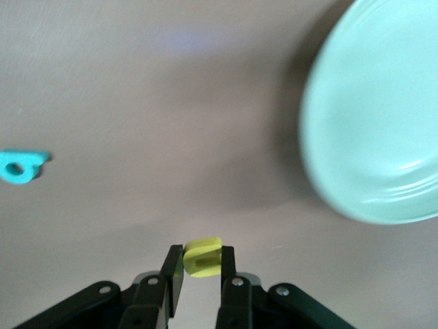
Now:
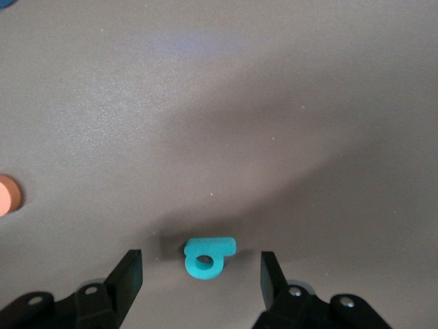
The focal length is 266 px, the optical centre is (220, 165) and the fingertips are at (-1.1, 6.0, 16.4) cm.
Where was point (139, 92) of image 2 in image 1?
out of view
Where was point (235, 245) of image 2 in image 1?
[43, 158]
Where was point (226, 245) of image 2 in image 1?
[34, 157]
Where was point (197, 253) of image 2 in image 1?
[7, 160]
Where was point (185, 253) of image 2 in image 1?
out of view
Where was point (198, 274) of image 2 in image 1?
[10, 178]
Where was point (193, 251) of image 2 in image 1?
[4, 158]
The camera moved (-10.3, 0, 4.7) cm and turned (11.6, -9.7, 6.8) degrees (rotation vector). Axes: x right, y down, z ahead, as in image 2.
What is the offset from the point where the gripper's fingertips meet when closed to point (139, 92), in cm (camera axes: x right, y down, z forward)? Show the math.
Match in image 1: out of view, so can't triangulate
Depth by eye ≈ 15.1 cm
Right of the camera = (x - centre x) × depth / focal length = (139 - 220) × 15.1 / 266 = -4.6 cm
Down from the camera = (y - centre y) × depth / focal length = (92 - 165) × 15.1 / 266 = -4.1 cm
From the fingertips = (right, down, depth) - fingertips = (-4.6, -4.1, 15.1) - (-1.1, 6.0, 16.4) = (-3.5, -10.1, -1.3) cm
Is that point where the fingertips would close? no
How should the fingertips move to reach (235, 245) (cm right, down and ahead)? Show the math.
Match in image 1: (43, 158)
Lens distortion: small
Without the rotation = (43, 158) rotated by (-11.6, 9.7, -6.8) degrees = (102, 228)
Parallax in x = 102 - 235 = -133 px
Pixels from centre = 102 - 220 = -118 px
Depth = (focal length × move right - pixels from centre × move ahead) / parallax = (266 × (-10.3) - (-118) × 4.7) / (-133) = (-2739.8 - (-554.6)) / (-133) = -2185.2 / (-133) = 16.4 cm
Right of the camera = (x - centre x) × depth / focal length = (235 - 220) × 16.4 / 266 = 0.9 cm
Down from the camera = (y - centre y) × depth / focal length = (245 - 165) × 16.4 / 266 = 4.9 cm
From the fingertips = (right, down, depth) - fingertips = (0.9, 4.9, 16.4) - (-1.1, 6.0, 16.4) = (2.0, -1.1, 0.0) cm
Is that point where the fingertips would close? yes
